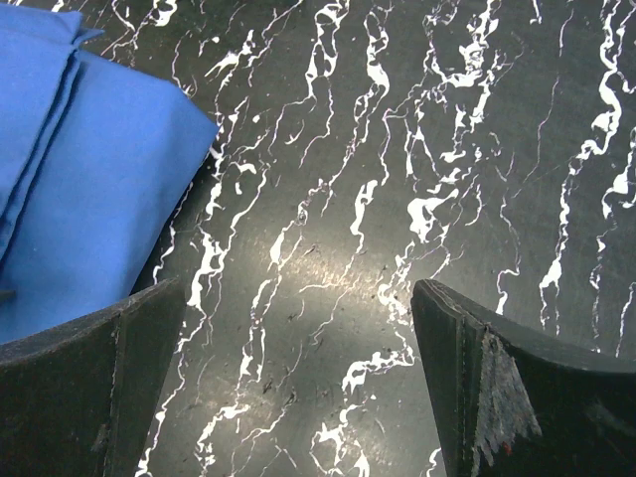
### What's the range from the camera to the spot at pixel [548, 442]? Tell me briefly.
About 6.7 centimetres.

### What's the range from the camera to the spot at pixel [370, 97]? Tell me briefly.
About 36.4 centimetres.

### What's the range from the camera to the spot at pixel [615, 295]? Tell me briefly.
About 33.9 centimetres.

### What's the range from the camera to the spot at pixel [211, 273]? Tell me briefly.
About 33.4 centimetres.

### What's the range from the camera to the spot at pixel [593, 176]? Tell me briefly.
About 35.6 centimetres.

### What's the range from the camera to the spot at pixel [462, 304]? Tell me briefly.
About 11.2 centimetres.

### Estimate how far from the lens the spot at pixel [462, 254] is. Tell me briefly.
About 34.2 centimetres.

